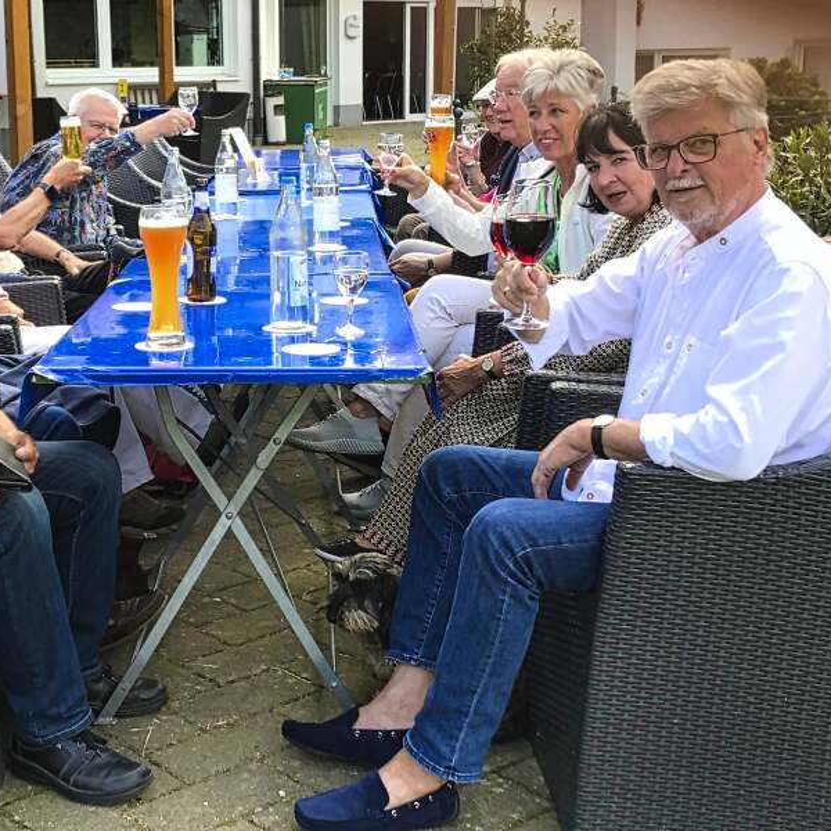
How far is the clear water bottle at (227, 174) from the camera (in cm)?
502.3
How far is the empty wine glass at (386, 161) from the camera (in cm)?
517.6
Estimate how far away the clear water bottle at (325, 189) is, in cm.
417.6
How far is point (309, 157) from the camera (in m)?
5.52
